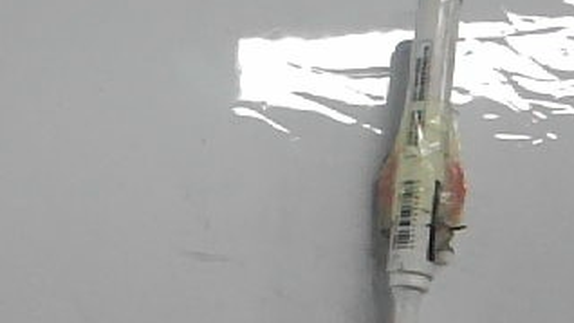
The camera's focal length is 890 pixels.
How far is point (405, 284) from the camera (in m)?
0.284
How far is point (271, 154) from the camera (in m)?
0.323
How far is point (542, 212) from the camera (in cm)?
31.7
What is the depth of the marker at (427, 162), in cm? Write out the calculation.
Real span ≈ 2.2 cm
Edges: (396, 163), (457, 162)
Apparent span = sqrt((457 - 396)^2 + (163 - 162)^2) = 61 px
Depth = focal length * real span / apparent span = 890 * 2.2 / 61 = 32.1 cm
